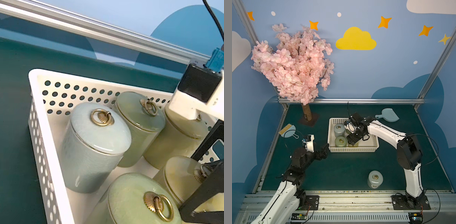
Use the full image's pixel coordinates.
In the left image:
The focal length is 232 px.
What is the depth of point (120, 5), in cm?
52.2
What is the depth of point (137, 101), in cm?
32.0
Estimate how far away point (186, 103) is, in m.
0.199
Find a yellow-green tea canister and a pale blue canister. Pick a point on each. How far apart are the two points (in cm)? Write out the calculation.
Yellow-green tea canister: pixel (178, 173), depth ≈ 25.7 cm
Pale blue canister: pixel (96, 145), depth ≈ 24.7 cm
Gap across the image ≈ 9.6 cm
Depth gap = 25.7 - 24.7 = 1.0 cm
Total distance = √(gap across the image² + depth gap²) = √(9.6² + 1.0²) = 9.7 cm
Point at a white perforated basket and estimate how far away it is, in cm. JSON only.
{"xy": [48, 167], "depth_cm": 21.1}
